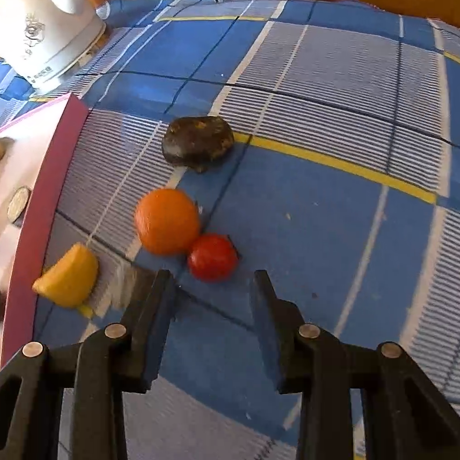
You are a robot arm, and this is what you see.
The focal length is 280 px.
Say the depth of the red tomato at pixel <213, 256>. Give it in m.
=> approximately 0.144 m
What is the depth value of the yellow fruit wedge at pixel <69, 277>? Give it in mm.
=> approximately 161 mm
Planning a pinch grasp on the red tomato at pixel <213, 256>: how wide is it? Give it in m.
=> approximately 0.028 m
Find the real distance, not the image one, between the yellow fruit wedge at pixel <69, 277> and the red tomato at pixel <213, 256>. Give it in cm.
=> approximately 9.6 cm
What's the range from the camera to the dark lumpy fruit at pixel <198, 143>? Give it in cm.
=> approximately 16.8 cm
